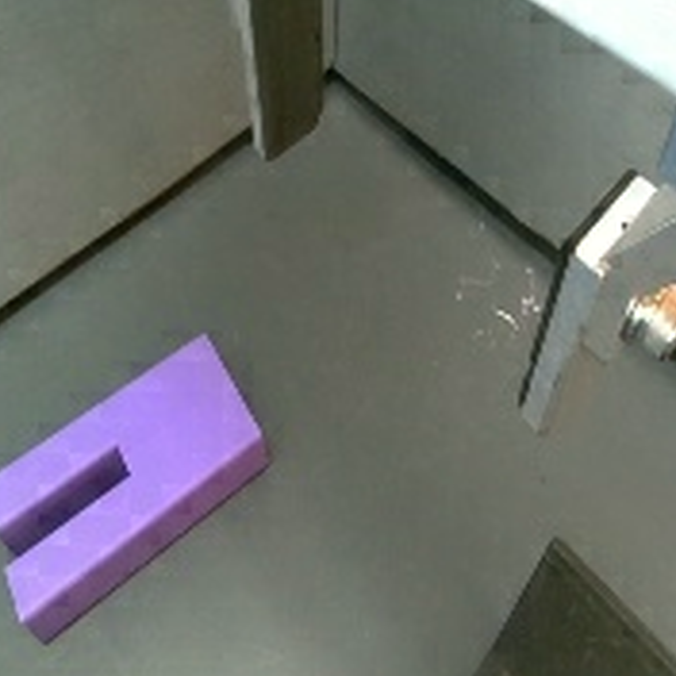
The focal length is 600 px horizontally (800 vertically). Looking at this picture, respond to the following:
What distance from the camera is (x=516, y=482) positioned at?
0.257 metres

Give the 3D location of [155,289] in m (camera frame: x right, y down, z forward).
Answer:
(-0.094, -0.018, 0.317)

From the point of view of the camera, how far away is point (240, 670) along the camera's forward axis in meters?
0.223

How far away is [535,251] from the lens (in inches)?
12.74

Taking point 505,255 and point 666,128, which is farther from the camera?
point 505,255

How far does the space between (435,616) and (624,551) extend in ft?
0.269

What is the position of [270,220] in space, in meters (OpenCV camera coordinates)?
(-0.037, -0.049, 0.340)

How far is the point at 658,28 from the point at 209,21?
0.327m

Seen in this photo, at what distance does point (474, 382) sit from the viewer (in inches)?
11.13

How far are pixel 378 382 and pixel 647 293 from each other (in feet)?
0.602

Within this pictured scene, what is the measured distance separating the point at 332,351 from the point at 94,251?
14.0 cm

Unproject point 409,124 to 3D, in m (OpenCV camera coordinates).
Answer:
(0.043, -0.096, 0.363)

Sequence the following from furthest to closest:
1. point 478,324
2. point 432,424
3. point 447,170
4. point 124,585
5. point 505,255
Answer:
point 447,170 → point 505,255 → point 478,324 → point 432,424 → point 124,585

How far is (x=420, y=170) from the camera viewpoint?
1.173 feet

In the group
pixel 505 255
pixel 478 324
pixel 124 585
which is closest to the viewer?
pixel 124 585

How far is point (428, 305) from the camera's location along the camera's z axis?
30.7 cm

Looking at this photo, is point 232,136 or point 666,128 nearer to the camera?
point 666,128

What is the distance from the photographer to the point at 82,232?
1.058ft

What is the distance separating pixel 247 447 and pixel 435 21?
0.225m

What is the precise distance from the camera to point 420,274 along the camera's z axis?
12.50 inches

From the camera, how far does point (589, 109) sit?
30.5 cm

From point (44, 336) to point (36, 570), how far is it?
4.30 inches

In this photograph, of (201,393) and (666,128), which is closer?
(201,393)
